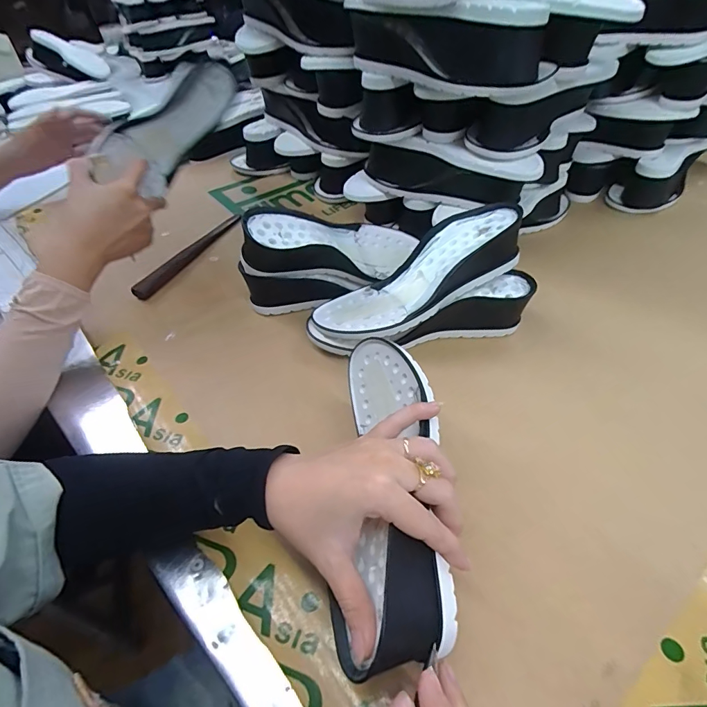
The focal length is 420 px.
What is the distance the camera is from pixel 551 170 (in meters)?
0.57

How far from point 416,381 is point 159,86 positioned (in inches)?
61.17

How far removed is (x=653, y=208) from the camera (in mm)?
659

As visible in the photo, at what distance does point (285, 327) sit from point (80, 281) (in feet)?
0.77

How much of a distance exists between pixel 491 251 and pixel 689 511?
0.28 m

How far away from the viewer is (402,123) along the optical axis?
543mm

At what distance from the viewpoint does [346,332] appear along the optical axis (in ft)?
1.47

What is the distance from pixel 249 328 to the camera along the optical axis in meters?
0.50

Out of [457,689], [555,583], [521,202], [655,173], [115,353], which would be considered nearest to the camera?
[457,689]

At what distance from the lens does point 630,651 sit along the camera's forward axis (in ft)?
0.88

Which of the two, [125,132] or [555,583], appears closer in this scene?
[555,583]

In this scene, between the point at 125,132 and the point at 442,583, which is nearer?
the point at 442,583

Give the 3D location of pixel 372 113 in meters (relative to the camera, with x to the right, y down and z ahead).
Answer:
(0.025, -0.314, 0.554)

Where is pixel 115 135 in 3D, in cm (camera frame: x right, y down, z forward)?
(-28.4, -26.0, 50.5)

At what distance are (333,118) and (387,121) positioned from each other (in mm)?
118

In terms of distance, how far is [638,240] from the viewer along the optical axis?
62.0 cm

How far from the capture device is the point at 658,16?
545 mm

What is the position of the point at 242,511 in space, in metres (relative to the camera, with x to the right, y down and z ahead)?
(-0.076, 0.107, 0.289)

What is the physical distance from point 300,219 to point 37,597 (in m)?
0.40

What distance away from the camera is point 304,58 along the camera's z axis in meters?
0.57

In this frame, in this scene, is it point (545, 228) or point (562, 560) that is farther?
point (545, 228)

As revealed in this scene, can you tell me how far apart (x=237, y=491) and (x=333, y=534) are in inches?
2.76

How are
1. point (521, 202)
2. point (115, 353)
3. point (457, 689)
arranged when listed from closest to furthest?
point (457, 689), point (115, 353), point (521, 202)
